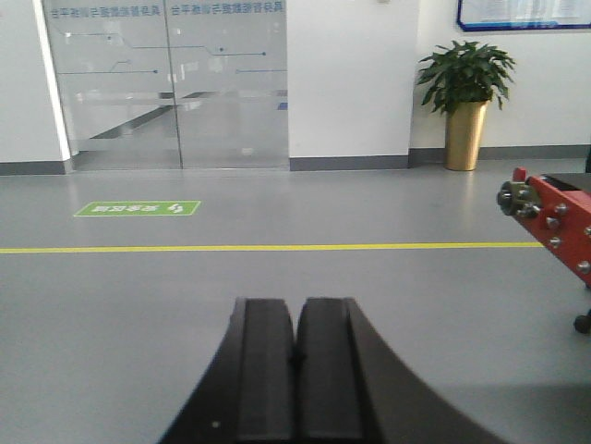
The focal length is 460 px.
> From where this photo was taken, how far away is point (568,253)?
72.2 centimetres
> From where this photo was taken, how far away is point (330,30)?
320.1 centimetres
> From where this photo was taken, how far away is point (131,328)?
165.8 centimetres
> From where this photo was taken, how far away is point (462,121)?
327.4 centimetres
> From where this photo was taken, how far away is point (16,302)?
186.3 centimetres
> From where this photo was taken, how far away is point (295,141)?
346.4 centimetres
